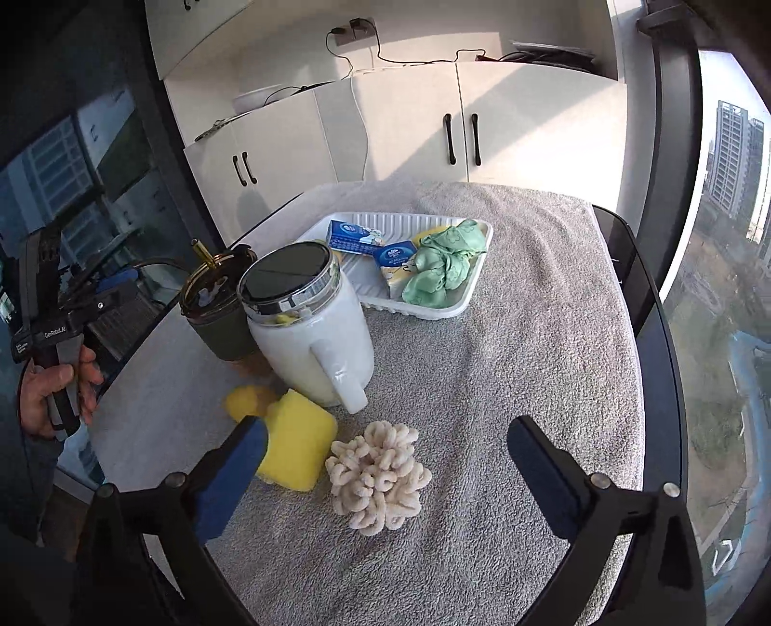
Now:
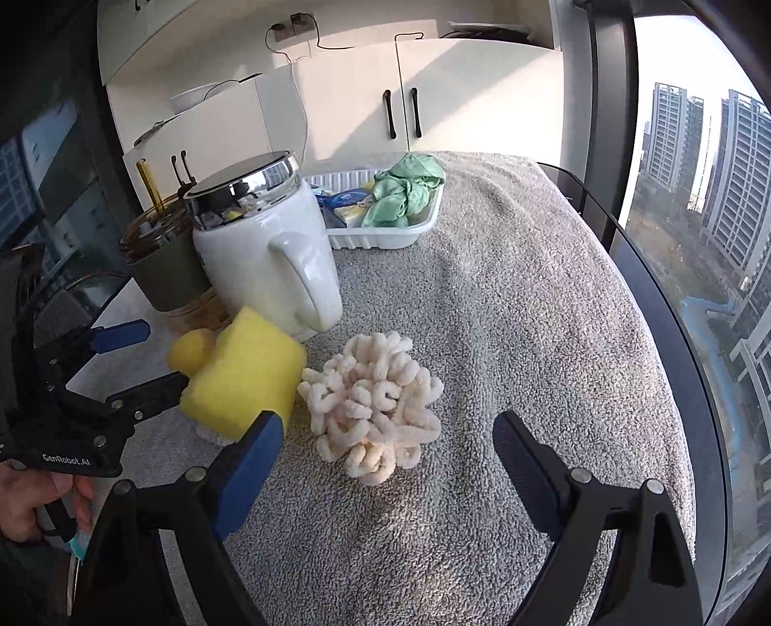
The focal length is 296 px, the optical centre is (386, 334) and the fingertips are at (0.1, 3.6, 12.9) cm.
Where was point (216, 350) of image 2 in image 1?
[267, 420]
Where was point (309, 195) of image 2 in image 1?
[347, 298]
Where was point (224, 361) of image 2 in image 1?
[274, 435]
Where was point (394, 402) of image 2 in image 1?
[391, 485]
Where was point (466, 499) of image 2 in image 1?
[430, 556]
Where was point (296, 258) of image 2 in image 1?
[329, 366]
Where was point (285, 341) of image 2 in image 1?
[320, 418]
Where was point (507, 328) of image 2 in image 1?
[506, 423]
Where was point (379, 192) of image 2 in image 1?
[421, 263]
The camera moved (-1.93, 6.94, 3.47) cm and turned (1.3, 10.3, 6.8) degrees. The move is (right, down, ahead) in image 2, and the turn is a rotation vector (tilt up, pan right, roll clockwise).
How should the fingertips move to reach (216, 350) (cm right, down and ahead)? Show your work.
In image 1: (267, 420)
Lens distortion: too large to triangulate
Depth: about 13.8 cm
Right of the camera: about -9.0 cm
Down from the camera: about 0.8 cm
From the fingertips = (right, down, depth) - fingertips = (-9.0, 0.8, 13.8) - (0.1, 3.6, 12.9) = (-9.1, -2.8, 0.9) cm
Between the fingers? no
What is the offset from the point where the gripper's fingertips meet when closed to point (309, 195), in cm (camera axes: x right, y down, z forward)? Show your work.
In image 1: (347, 298)
Lens distortion: too large to triangulate
Depth: about 16.3 cm
Right of the camera: about -4.8 cm
Down from the camera: about -8.5 cm
From the fingertips = (right, down, depth) - fingertips = (-4.8, -8.5, 16.3) - (0.1, 3.6, 12.9) = (-4.9, -12.1, 3.4) cm
Between the fingers? no
